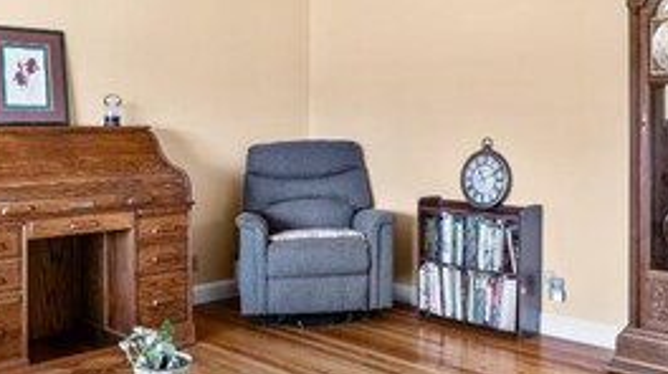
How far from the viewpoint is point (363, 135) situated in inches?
206

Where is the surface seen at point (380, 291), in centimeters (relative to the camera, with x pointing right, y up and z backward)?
(28, -58, -452)

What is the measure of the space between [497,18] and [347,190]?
138cm

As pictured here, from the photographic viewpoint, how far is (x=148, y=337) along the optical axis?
2.22m

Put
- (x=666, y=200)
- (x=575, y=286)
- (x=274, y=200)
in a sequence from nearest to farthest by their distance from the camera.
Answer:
1. (x=666, y=200)
2. (x=575, y=286)
3. (x=274, y=200)

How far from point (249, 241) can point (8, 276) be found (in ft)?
4.02

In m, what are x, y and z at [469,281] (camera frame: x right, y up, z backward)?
(0.75, -0.51, -4.31)

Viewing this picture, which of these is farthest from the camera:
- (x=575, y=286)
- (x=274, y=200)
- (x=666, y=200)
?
(x=274, y=200)

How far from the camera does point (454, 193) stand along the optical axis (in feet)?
15.4

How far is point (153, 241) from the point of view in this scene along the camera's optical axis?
4.07 metres

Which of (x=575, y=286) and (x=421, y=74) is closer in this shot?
(x=575, y=286)

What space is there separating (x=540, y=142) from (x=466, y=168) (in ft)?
1.58

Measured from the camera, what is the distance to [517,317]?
4126 mm

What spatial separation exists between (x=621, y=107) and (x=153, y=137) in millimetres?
2452

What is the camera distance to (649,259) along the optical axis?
348 cm

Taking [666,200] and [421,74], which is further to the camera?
[421,74]

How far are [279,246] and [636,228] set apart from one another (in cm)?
187

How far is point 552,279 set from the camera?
418 cm

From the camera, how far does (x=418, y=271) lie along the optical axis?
4592 mm

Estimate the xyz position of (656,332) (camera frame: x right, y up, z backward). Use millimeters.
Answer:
(1439, -645, -3453)

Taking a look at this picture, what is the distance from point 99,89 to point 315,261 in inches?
60.6

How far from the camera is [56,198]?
12.3 feet
